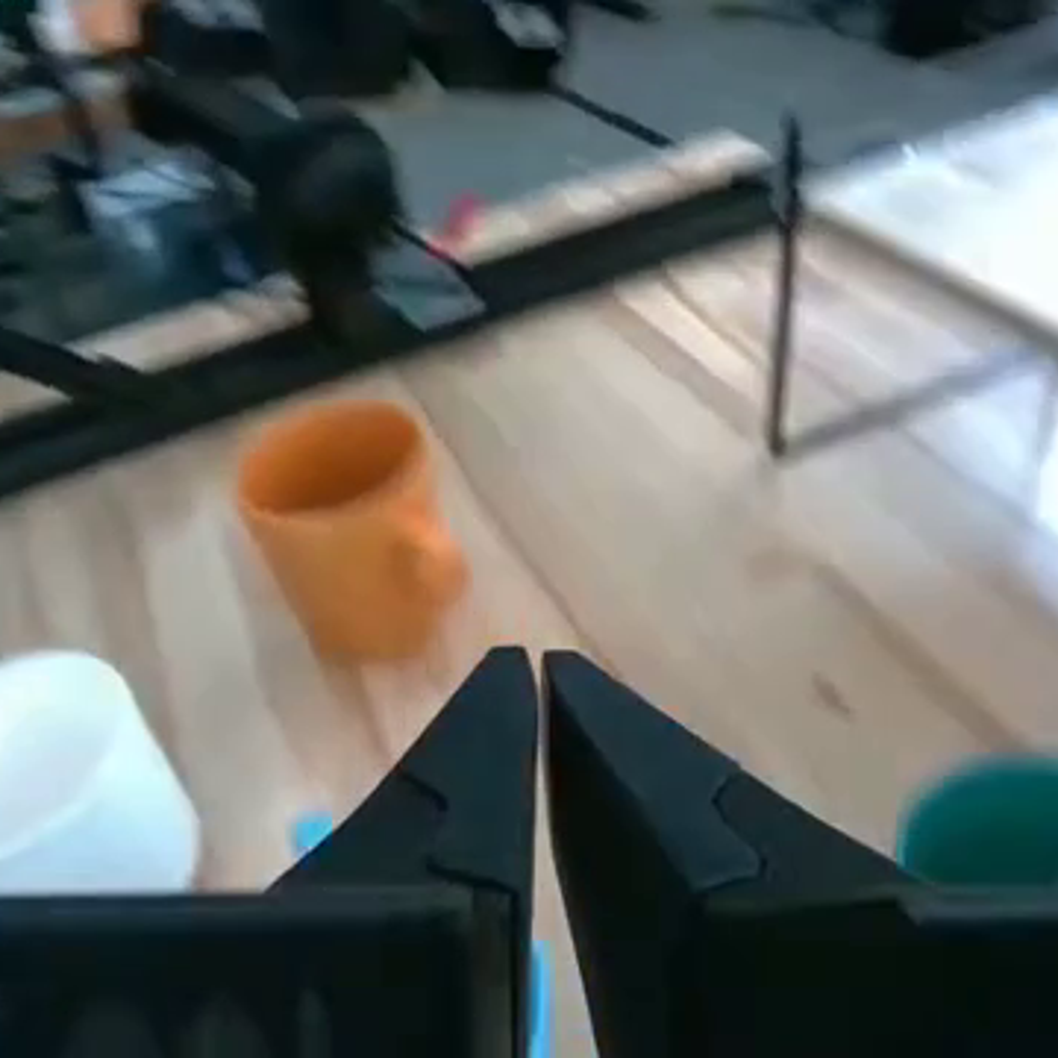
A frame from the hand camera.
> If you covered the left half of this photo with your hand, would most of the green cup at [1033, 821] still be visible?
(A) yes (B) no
(A) yes
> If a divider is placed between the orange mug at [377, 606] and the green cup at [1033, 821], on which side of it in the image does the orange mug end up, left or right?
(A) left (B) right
(A) left
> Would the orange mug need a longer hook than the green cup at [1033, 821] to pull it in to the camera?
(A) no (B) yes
(B) yes
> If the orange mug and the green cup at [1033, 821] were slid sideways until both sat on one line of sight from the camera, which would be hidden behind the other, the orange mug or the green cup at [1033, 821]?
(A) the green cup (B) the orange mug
(B) the orange mug
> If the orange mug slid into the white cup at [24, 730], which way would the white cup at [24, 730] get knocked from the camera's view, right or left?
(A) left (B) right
(A) left
